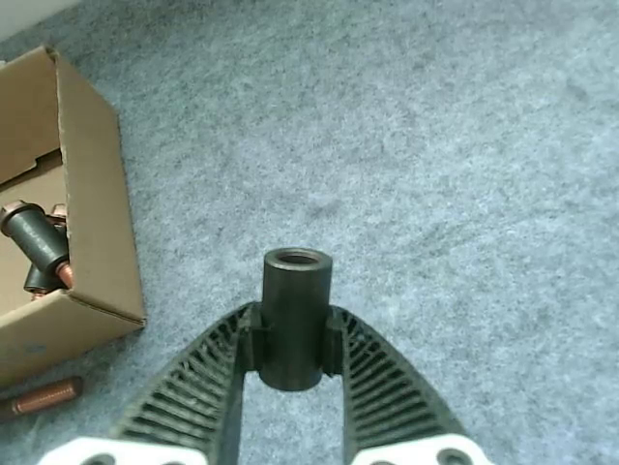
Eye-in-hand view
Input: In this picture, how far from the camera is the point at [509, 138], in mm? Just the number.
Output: 196
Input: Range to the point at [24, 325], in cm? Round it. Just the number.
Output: 17
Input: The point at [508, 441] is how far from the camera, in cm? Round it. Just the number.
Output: 15
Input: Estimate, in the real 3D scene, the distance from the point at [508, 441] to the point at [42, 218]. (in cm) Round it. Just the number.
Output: 22
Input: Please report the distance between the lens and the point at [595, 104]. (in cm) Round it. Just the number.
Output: 19
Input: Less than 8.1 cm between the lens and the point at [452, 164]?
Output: no
